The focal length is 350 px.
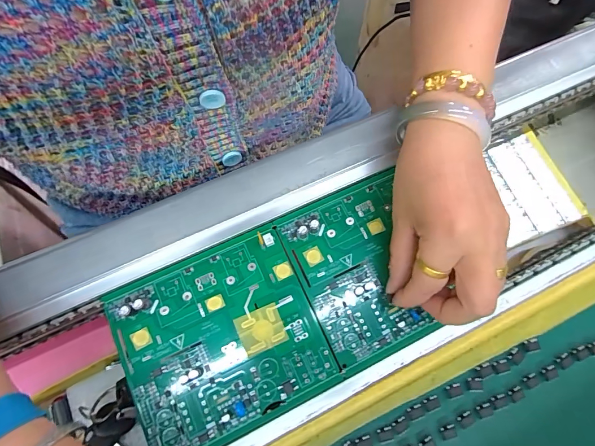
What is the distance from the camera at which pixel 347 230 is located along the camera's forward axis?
26.7 cm

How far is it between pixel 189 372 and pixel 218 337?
28 mm

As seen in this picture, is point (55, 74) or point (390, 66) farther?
point (390, 66)

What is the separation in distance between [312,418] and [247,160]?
8.41 inches

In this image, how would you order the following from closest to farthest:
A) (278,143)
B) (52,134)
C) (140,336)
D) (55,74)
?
(55,74)
(52,134)
(140,336)
(278,143)

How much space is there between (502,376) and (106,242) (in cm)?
28.7

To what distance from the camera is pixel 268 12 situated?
20.2 cm

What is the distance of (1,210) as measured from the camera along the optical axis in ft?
1.686

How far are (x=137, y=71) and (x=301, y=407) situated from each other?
0.228m

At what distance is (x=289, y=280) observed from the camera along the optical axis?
0.257 metres

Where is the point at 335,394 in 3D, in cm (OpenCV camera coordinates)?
(2.6, 11.6, 23.2)

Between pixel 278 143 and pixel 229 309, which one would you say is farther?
pixel 278 143

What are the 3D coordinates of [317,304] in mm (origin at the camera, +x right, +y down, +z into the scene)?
(15, 59, 252)

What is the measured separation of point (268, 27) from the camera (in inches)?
8.30

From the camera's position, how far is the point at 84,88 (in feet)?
0.622

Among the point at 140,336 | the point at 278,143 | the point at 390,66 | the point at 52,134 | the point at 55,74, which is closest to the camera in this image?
the point at 55,74

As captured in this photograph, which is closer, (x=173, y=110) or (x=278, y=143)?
(x=173, y=110)

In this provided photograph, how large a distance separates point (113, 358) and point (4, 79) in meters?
0.229

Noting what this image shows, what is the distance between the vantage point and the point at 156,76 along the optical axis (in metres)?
0.204

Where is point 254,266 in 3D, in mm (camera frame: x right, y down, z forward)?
(-31, 33, 260)

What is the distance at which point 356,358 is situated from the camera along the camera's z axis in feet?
0.789

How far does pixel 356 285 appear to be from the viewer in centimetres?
25.2

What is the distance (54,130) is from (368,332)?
9.42 inches
